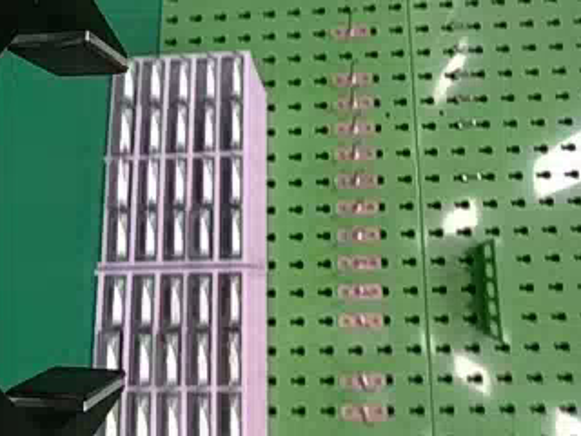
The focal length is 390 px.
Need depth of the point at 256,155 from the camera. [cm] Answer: The camera is 66 cm from the point at 256,155.
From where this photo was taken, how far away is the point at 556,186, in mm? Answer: It's about 662 mm away.
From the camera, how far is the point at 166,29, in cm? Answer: 81 cm from the camera.
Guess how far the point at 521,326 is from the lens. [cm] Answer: Somewhere near 63 cm.
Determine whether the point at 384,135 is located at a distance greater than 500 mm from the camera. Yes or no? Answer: yes
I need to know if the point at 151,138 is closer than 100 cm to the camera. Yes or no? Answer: yes
